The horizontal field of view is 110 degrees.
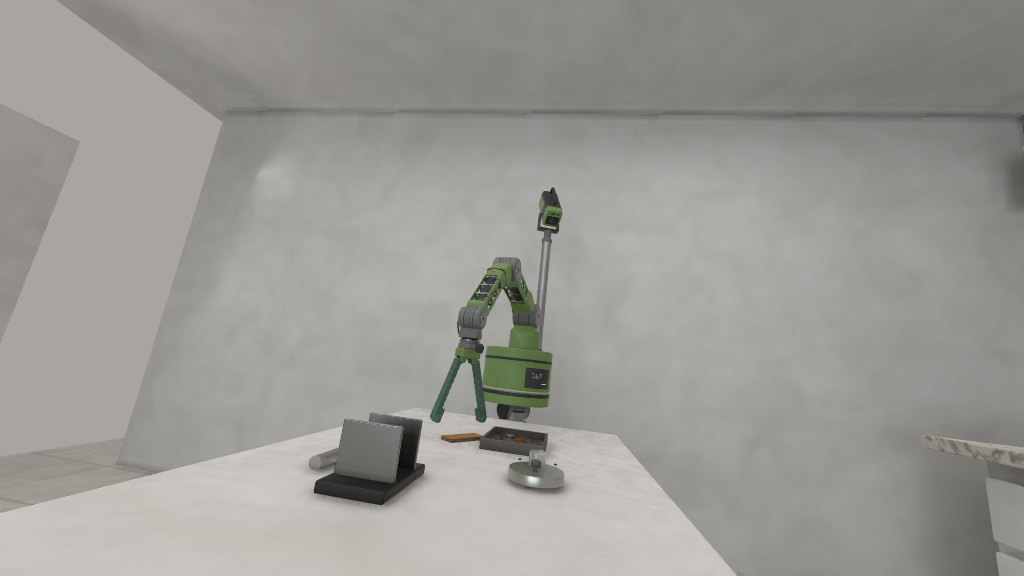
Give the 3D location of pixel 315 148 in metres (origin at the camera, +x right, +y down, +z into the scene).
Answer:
(-1.669, -1.185, 3.098)

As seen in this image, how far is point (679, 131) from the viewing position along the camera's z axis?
2704 millimetres

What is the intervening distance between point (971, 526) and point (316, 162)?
4.880m

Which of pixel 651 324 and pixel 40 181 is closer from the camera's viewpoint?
pixel 651 324

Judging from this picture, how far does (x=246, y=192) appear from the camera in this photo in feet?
10.140

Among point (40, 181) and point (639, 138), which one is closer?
point (639, 138)

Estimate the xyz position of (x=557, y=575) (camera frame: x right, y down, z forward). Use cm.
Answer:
(5.3, 33.6, 42.6)

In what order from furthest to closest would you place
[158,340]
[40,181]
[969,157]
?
[40,181]
[158,340]
[969,157]

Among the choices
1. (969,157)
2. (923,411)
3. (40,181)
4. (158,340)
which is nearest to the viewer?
(923,411)

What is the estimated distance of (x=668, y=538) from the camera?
1.844 ft

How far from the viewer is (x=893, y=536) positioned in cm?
201.4

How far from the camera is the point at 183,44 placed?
259.9cm

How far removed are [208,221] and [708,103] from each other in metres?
4.059

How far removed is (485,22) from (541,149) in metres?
0.910

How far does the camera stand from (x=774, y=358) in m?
2.287

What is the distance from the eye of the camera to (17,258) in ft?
12.476

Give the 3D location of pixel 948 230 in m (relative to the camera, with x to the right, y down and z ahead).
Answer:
(2.775, -0.366, 2.319)

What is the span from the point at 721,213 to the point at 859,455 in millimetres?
1645

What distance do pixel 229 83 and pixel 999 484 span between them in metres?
5.242

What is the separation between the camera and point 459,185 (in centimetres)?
284.3

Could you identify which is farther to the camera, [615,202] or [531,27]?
[615,202]

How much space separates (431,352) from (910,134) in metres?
3.609

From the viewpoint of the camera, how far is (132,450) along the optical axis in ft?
8.889
